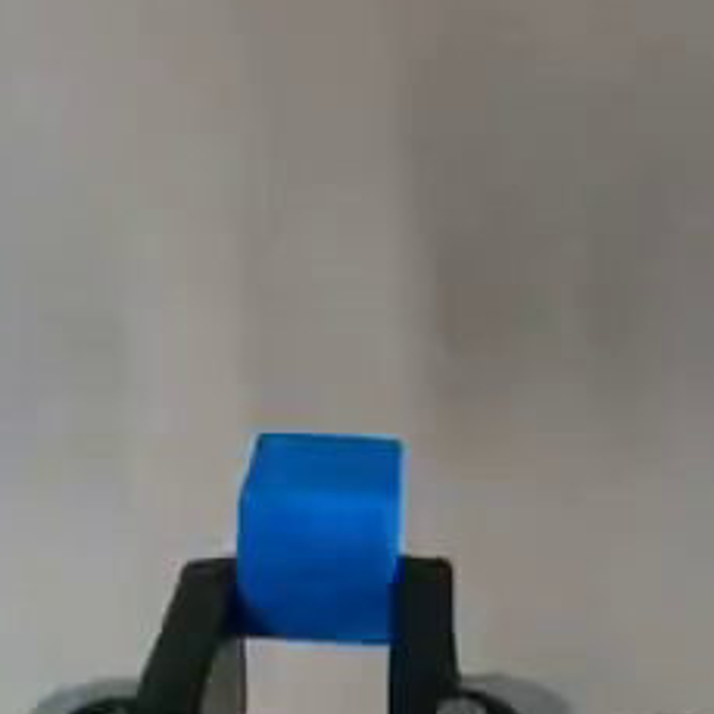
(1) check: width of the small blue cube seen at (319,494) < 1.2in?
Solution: Yes.
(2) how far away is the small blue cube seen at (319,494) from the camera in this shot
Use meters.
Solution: About 0.140m.
